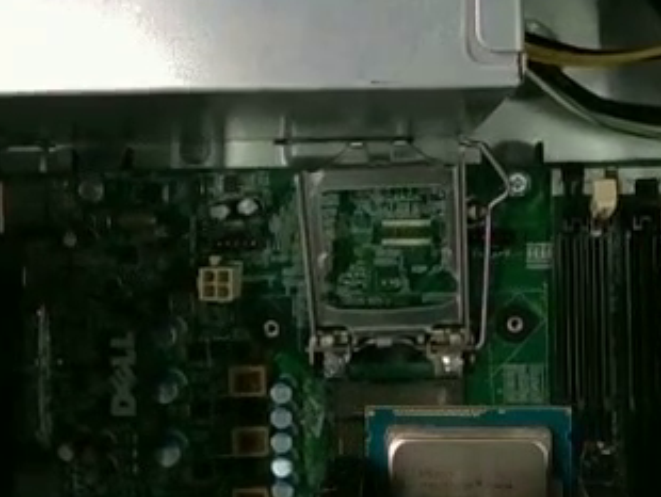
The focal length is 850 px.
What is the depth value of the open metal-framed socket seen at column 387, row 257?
0.26 metres
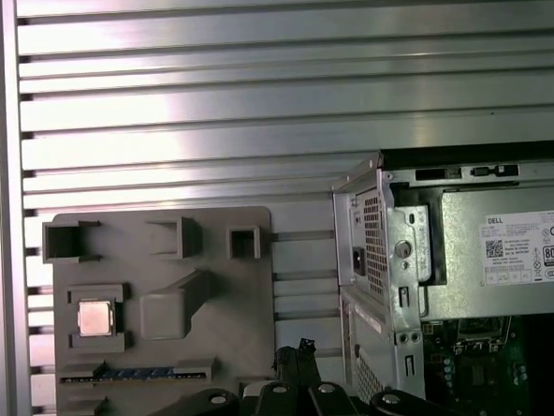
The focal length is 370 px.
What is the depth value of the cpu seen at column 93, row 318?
0.35 metres
